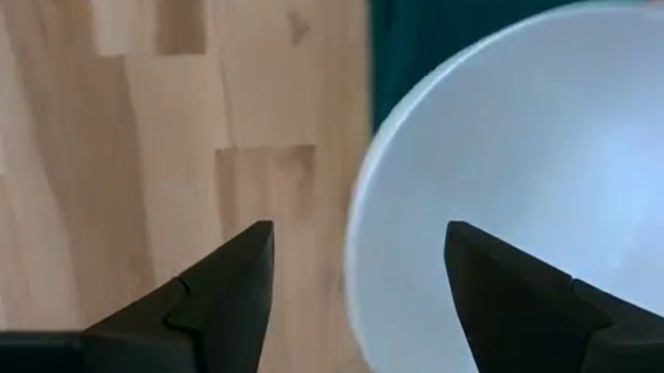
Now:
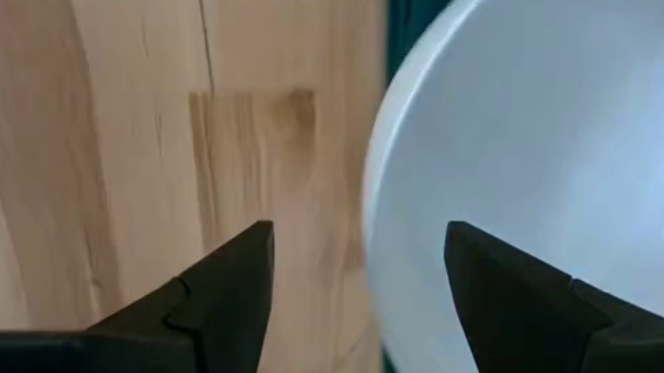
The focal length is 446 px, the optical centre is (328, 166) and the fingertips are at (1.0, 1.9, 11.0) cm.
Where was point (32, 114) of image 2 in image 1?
[94, 165]
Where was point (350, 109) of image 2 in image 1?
[343, 160]
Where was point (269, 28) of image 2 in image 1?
[278, 99]
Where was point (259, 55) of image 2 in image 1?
[271, 120]
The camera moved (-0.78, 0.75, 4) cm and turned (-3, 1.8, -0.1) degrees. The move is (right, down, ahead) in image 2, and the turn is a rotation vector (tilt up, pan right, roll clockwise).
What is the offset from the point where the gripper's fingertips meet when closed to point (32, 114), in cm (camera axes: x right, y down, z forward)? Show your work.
Match in image 1: (94, 165)
Lens distortion: small
With the camera's turn undone = (94, 165) rotated by (3, -1.8, 0.1) degrees = (75, 141)
Parallax in x = 75 - 32 = 43 px
Pixels from centre = 75 - 328 = -253 px
Depth = (focal length * move right - pixels from centre * move ahead) / parallax = (446 * (-0.78) - (-253) * 4) / 43 = (-347.88 - (-1012)) / 43 = 664.12 / 43 = 15.4 cm
Right of the camera = (x - centre x) * depth / focal length = (32 - 328) * 15.4 / 446 = -10.2 cm
Down from the camera = (y - centre y) * depth / focal length = (114 - 166) * 15.4 / 446 = -1.8 cm
From the fingertips = (right, down, depth) - fingertips = (-10.2, -1.8, 15.4) - (1.0, 1.9, 11.0) = (-11.2, -3.7, 4.4) cm
Between the fingers? no
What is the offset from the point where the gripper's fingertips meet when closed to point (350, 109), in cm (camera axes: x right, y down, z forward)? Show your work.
Match in image 1: (343, 160)
Lens distortion: small
With the camera's turn undone = (343, 160) rotated by (3, -1.8, 0.1) degrees = (329, 137)
Parallax in y = 137 - 109 = 28 px
Pixels from centre = 137 - 166 = -29 px
Depth = (focal length * move down - pixels from centre * move ahead) / parallax = (446 * 0.75 - (-29) * 4) / 28 = (334.5 - (-116)) / 28 = 450.5 / 28 = 16.1 cm
Right of the camera = (x - centre x) * depth / focal length = (350 - 328) * 16.1 / 446 = 0.8 cm
Down from the camera = (y - centre y) * depth / focal length = (109 - 166) * 16.1 / 446 = -2.1 cm
From the fingertips = (right, down, depth) - fingertips = (0.8, -2.1, 16.1) - (1.0, 1.9, 11.0) = (-0.2, -4.0, 5.1) cm
Between the fingers? no
